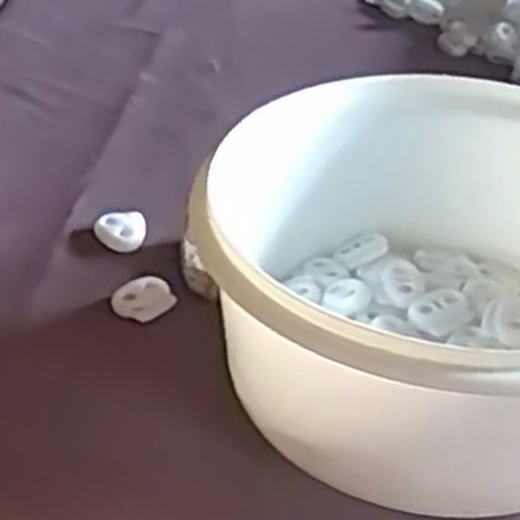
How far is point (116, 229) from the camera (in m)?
0.390
